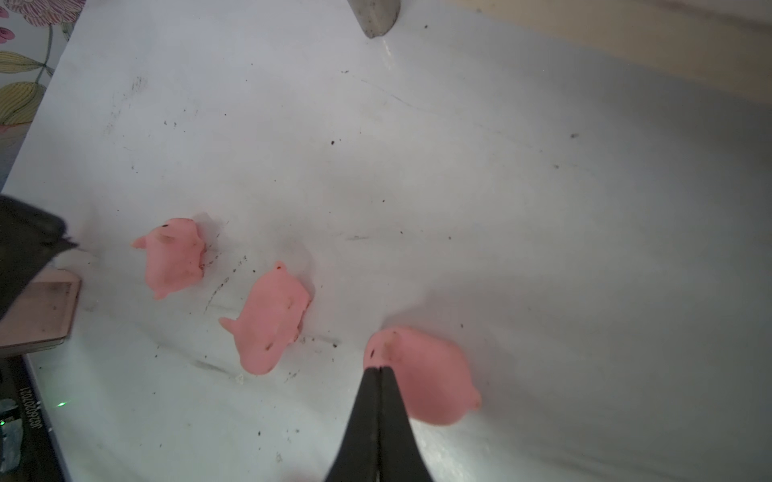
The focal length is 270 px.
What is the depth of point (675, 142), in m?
0.101
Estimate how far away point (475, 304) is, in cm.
11.9
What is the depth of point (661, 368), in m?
0.095
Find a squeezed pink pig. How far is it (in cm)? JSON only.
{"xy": [266, 325], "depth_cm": 12.8}
